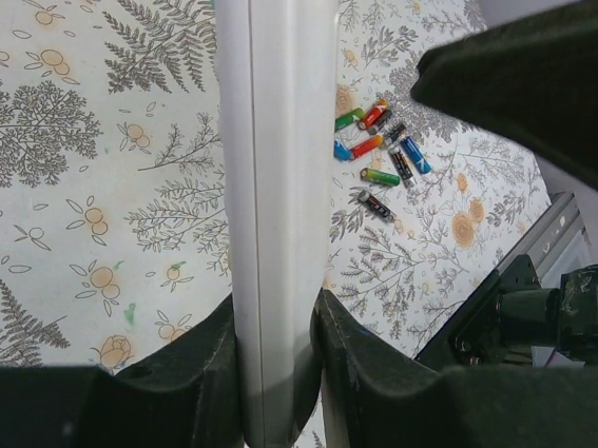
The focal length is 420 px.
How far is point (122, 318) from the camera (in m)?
0.244
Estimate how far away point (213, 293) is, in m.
0.279
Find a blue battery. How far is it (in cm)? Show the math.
Position in the image: (408, 145)
Edges: (403, 138), (428, 172)
Size in the image = sqrt((428 - 403)^2 + (172 - 138)^2) = 42 px
Physical size: about 4.4 cm
Depth = focal length * physical size / size in the image = 420 * 4.4 / 42 = 44.0 cm
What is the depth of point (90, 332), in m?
0.233
